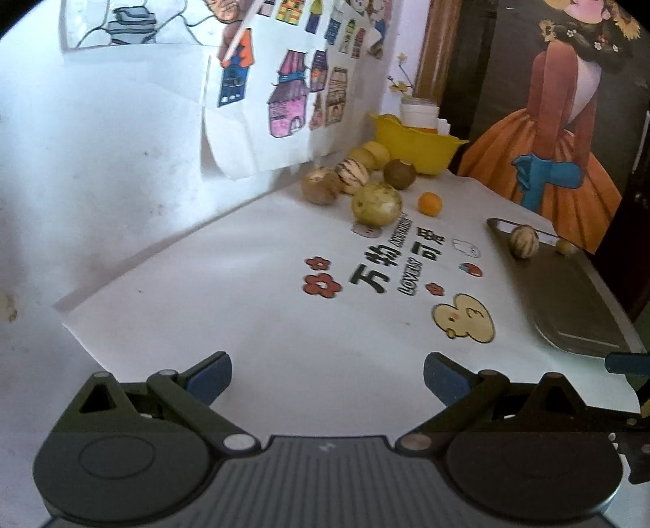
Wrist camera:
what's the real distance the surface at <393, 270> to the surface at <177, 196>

20.8 cm

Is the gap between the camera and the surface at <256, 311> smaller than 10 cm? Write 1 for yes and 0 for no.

0

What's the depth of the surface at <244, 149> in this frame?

27.3 cm

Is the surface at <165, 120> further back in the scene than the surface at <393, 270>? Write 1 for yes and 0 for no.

0

